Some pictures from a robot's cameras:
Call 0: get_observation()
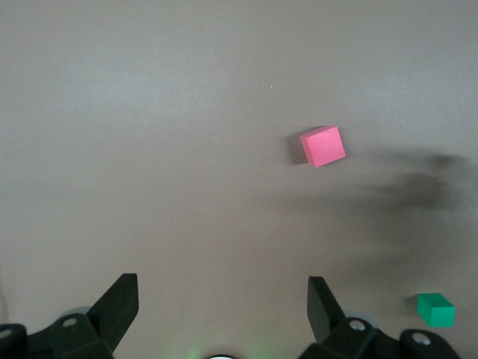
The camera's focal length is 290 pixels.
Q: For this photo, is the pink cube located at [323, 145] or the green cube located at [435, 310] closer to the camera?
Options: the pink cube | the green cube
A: the pink cube
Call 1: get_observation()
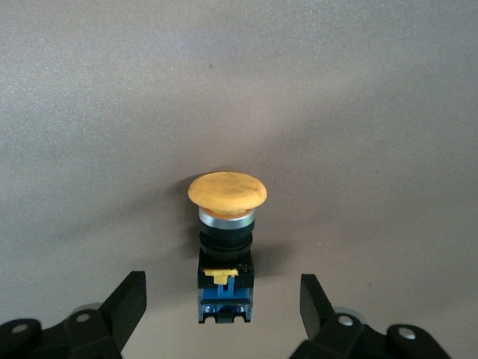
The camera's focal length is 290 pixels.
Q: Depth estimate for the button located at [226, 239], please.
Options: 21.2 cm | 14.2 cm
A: 14.2 cm
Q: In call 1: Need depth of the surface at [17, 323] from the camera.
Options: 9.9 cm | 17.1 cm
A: 9.9 cm
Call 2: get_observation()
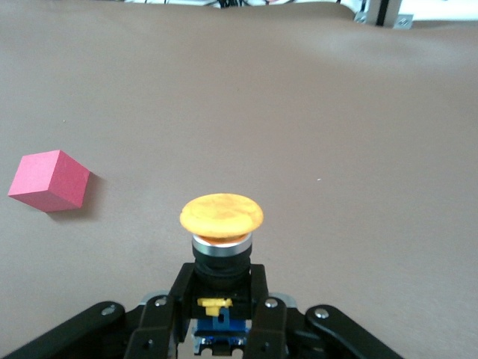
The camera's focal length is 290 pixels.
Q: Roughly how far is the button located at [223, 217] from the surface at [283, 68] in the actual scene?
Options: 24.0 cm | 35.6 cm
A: 35.6 cm
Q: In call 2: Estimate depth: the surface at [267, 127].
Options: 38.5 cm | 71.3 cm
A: 38.5 cm
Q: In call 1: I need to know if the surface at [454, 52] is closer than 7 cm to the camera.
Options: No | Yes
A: No
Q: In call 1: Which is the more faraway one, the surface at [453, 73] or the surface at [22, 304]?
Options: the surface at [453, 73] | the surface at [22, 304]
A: the surface at [22, 304]
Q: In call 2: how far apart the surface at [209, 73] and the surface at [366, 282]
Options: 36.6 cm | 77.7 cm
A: 36.6 cm
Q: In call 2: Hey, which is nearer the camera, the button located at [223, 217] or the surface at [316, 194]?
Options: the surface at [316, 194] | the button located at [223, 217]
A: the button located at [223, 217]
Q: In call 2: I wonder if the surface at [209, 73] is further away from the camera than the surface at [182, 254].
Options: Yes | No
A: Yes
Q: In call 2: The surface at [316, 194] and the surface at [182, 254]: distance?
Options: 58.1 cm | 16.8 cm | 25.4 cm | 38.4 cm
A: 16.8 cm
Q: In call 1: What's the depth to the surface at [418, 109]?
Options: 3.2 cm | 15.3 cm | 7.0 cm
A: 15.3 cm
